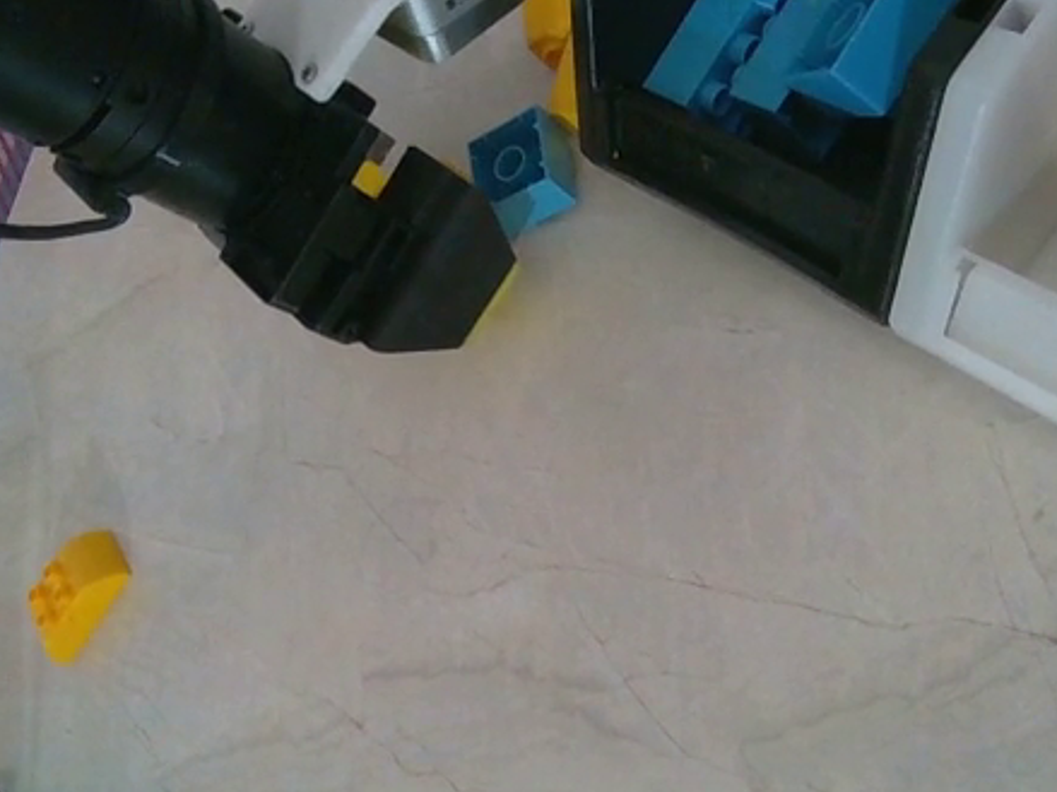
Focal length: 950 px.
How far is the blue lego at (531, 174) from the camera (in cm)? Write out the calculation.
Actual span ~ 3.9 cm
Edge pixels: (503, 123), (555, 216)
Apparent span = sqrt((555 - 503)**2 + (216 - 123)**2) = 107 px
Distance = focal length * actual span / apparent span = 950 * 3.9 / 107 = 34.6 cm
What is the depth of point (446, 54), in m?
0.287
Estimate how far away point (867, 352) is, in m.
0.273
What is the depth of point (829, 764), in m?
0.259
